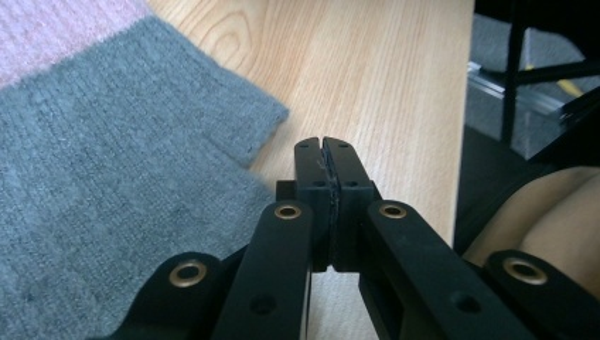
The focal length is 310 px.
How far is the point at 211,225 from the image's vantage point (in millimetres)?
99

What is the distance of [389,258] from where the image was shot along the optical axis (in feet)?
0.203

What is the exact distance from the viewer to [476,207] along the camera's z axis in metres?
0.198

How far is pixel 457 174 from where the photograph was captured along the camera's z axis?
0.136 metres

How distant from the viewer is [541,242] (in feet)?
0.497

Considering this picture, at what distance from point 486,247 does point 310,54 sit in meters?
0.147

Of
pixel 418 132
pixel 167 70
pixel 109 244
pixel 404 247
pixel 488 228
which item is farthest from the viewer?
pixel 488 228

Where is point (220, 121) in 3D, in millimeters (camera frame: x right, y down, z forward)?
(-29, -18, 112)

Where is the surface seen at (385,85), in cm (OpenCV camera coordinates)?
(4.1, -4.0, 14.6)

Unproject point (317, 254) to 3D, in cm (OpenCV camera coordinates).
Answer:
(0.5, 2.3, 8.3)

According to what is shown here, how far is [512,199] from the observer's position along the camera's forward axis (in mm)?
194

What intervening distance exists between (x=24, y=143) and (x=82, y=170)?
0.019 metres

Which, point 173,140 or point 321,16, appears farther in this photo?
point 321,16

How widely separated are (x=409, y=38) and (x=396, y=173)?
78mm

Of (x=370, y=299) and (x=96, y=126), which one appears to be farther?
(x=96, y=126)

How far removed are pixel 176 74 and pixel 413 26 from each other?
0.412ft

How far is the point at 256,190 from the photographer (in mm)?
106

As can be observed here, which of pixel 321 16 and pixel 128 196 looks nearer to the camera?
pixel 128 196

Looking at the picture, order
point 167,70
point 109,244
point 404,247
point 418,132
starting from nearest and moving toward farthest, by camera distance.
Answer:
point 404,247 → point 109,244 → point 167,70 → point 418,132

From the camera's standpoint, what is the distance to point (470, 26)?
173 millimetres

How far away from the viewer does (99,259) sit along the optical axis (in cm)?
9.0

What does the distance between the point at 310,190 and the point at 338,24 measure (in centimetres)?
11.0
